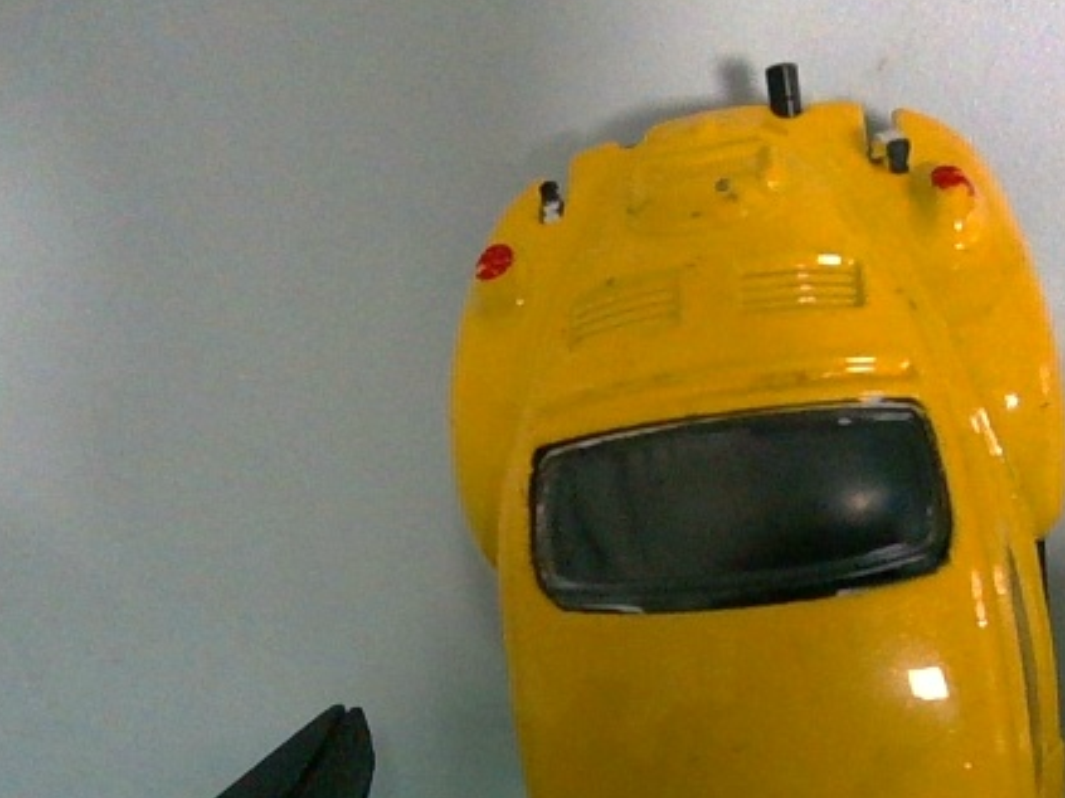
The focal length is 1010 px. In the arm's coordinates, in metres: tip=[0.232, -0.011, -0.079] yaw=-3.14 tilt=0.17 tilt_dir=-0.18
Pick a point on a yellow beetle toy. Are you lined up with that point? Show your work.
Yellow beetle toy: pixel (779, 716)
Where the gripper would land: (754, 714)
Error right in the picture ~ 0.002 m
Error up in the picture ~ 0.025 m
Picture right, in the arm's axes = (cos(yaw), sin(yaw)) = (cos(-3.14), sin(-3.14)) = (-1.000, -0.002)
Picture up, in the arm's axes = (-sin(yaw), cos(yaw)) = (0.002, -1.000)
Move = error right * picture right + error up * picture up = 0.002 * (-1.000, -0.002) + 0.025 * (0.002, -1.000) = (-0.002, -0.025) m
Goal = tip + move = (0.232, -0.011) + (-0.002, -0.025) = (0.230, -0.036) m
Distance to move = sqrt((-0.002)**2 + (-0.025)**2) = 0.025 m
Lined up (within 0.02 m)? 0.025 >= 0.02, so no
